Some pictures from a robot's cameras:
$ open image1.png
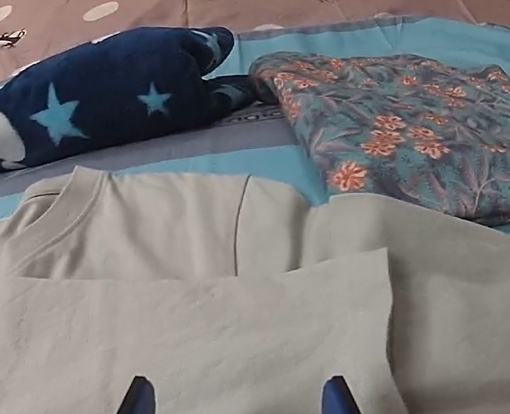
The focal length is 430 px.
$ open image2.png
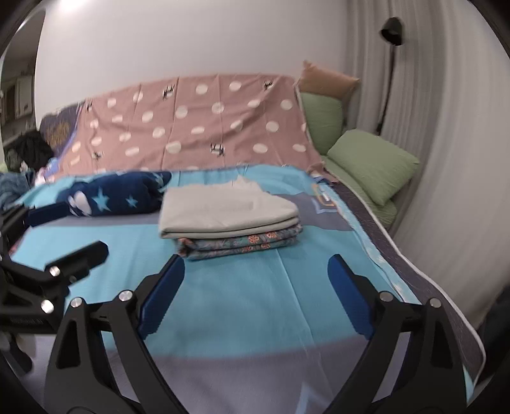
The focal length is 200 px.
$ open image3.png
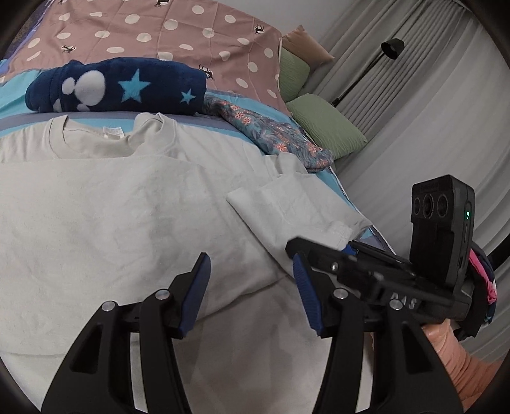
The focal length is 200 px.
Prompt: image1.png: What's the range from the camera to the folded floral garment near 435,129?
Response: roughly 25.3 centimeters

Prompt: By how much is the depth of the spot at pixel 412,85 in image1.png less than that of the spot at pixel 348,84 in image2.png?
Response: 69.8 centimeters

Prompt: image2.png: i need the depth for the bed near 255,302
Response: roughly 23.0 centimeters

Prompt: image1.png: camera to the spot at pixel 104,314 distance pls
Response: roughly 20.0 centimeters

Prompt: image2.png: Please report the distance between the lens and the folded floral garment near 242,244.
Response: roughly 29.3 centimeters

